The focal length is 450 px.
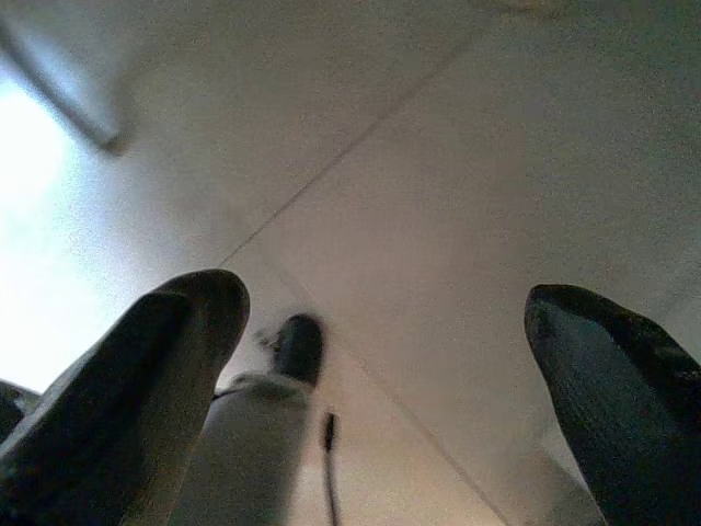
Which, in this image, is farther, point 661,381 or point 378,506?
point 378,506

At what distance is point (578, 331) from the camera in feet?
0.255

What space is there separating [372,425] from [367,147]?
402mm

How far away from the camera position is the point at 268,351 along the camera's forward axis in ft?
2.095

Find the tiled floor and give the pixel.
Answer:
[460, 164]

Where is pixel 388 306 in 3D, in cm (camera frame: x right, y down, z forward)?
(5.4, 7.0, 63.8)

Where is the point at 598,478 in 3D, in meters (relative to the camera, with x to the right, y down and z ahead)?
(0.041, 0.036, 0.073)

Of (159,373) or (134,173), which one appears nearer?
(159,373)

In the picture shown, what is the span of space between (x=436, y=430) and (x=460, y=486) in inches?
3.30

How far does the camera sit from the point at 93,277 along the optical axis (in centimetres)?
65.4

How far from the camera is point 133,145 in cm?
66.2

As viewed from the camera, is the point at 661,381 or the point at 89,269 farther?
the point at 89,269

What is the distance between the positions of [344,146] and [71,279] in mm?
450

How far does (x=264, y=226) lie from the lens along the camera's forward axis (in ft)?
2.148

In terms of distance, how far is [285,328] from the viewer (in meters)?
0.630

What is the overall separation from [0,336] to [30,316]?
5.4cm

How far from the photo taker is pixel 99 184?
660 millimetres

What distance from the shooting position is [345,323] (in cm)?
64.0
